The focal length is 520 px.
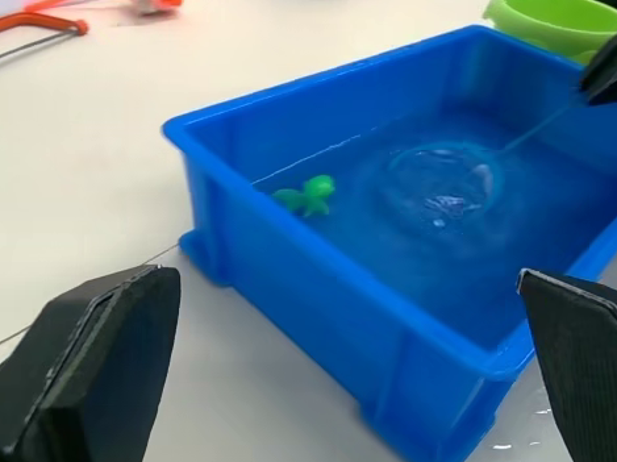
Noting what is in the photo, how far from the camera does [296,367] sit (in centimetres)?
25.5

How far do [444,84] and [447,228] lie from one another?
142mm

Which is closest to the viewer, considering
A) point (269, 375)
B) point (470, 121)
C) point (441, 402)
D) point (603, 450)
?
point (603, 450)

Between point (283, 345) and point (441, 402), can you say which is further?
point (283, 345)

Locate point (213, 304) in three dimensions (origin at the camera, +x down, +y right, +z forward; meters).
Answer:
(0.040, -0.052, 0.283)

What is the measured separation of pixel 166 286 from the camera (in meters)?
0.094

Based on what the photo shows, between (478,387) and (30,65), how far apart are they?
50.0 cm

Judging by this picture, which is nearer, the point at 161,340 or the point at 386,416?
the point at 161,340

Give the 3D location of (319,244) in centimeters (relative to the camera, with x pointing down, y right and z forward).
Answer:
(0.5, 0.4, 20.2)

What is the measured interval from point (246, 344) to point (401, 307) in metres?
0.112

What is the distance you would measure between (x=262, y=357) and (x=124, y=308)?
194mm

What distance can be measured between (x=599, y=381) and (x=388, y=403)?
0.152 m

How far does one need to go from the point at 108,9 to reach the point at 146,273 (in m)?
0.640

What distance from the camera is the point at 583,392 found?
2.95 inches

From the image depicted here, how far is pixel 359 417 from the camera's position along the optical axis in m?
0.236

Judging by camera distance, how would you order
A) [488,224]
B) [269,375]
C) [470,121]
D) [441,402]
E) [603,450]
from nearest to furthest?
[603,450]
[441,402]
[269,375]
[488,224]
[470,121]

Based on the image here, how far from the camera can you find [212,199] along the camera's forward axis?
25.0 cm

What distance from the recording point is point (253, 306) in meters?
0.282

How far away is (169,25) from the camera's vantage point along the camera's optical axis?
612 millimetres

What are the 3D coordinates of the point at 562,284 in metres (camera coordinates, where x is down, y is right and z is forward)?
(0.009, 0.042, 0.084)

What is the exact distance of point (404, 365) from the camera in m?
0.194

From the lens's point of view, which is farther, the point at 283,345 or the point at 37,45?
the point at 37,45

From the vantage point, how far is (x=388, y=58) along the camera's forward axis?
1.133 ft
